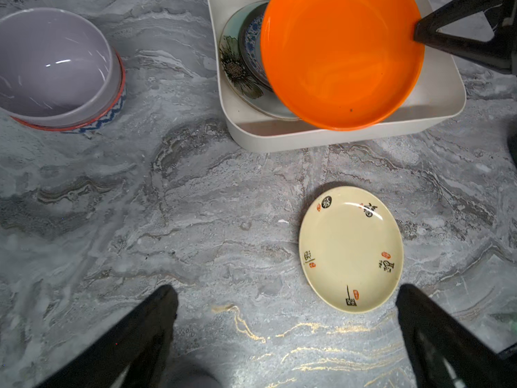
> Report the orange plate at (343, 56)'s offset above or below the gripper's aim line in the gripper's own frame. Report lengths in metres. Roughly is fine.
Up: 0.08 meters
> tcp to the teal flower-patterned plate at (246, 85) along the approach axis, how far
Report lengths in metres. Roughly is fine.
Approx. 0.29 meters
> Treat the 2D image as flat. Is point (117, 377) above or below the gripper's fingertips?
Below
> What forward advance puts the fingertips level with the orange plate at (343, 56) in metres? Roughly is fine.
Approx. 0.21 meters
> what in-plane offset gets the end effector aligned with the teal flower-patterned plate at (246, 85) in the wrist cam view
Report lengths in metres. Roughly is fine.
Left: 0.06 meters, then up: 0.04 meters
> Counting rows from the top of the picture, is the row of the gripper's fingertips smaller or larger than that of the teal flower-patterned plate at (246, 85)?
Larger
